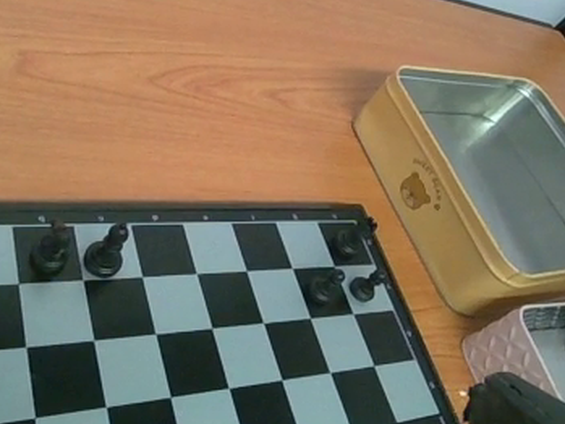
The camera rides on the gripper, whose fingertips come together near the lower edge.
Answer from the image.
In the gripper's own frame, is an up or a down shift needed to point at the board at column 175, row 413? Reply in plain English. To aim directly at the board at column 175, row 413, the end effector must shift, in its own frame, down.
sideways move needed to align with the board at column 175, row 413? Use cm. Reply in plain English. For the fingers to line up with the board at column 175, row 413, the hand should shift 1.5 cm to the left.
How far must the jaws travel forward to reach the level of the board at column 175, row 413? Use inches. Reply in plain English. Along the tool axis, the board at column 175, row 413 sits beyond the tool tip by 5.9 in.
